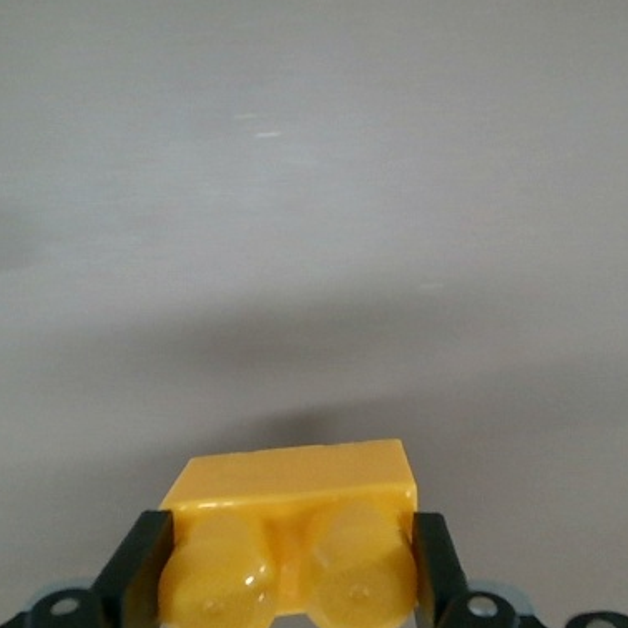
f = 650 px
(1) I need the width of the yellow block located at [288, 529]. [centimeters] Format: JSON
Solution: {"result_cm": 5.5}
